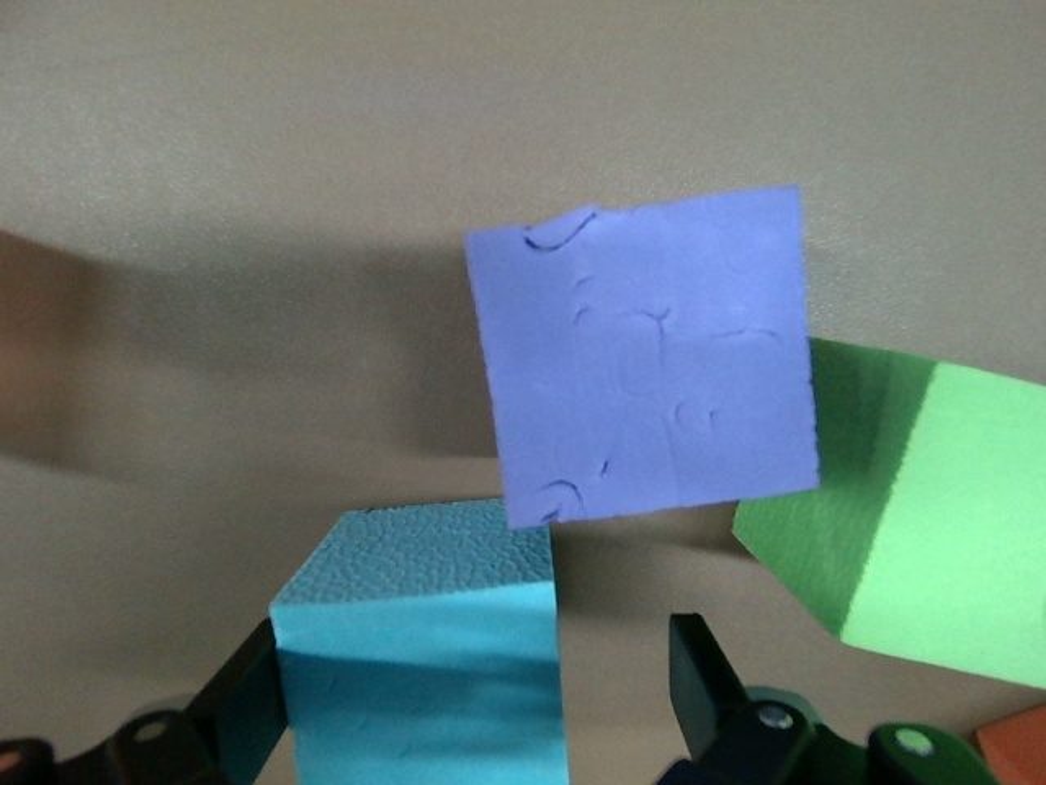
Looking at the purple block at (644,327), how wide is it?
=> Close to 6 centimeters.
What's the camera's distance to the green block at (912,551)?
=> 12 centimeters or so.
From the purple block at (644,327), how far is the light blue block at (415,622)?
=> 7 centimeters
